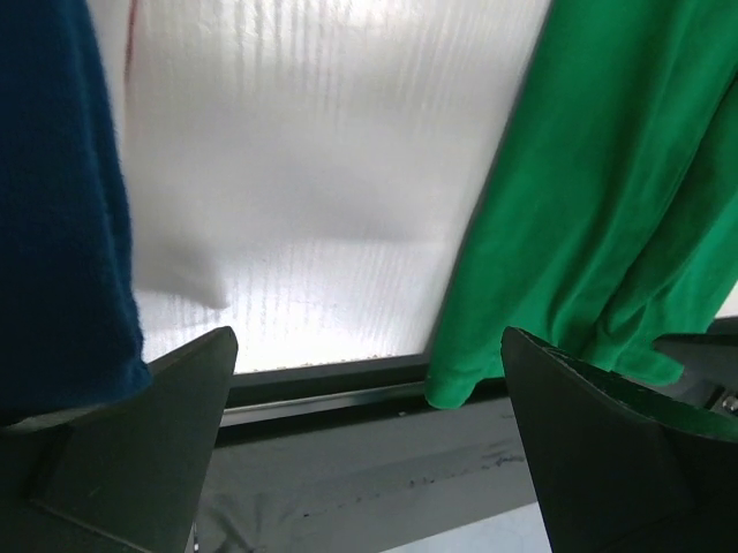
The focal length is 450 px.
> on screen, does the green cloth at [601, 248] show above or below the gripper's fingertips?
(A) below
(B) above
(B)
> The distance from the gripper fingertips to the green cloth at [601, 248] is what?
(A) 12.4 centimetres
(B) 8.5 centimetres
(A)
